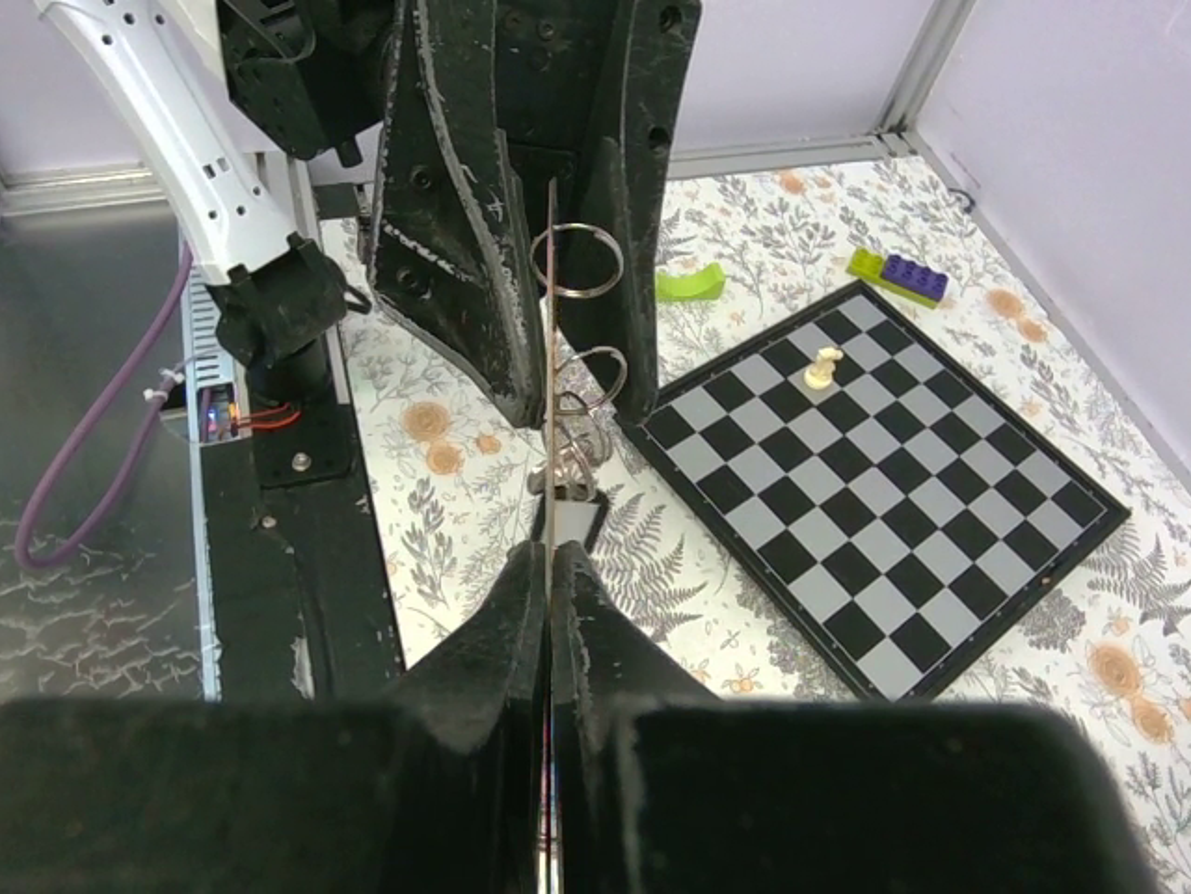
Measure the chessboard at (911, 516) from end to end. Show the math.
Real size ≈ 31.0 cm
Endpoints: (747, 341), (1011, 623)
Size in pixels = sqrt((1011 - 747)^2 + (623 - 341)^2) = 386 px
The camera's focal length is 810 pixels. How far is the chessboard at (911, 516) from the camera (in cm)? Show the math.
Depth = focal length * real size / size in pixels = 810 * 31.0 / 386 = 65.1 cm
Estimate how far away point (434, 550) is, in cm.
60.7
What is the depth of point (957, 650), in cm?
58.4
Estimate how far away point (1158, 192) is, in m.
0.723
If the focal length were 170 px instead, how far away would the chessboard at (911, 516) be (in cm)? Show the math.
Depth = focal length * real size / size in pixels = 170 * 31.0 / 386 = 13.7 cm
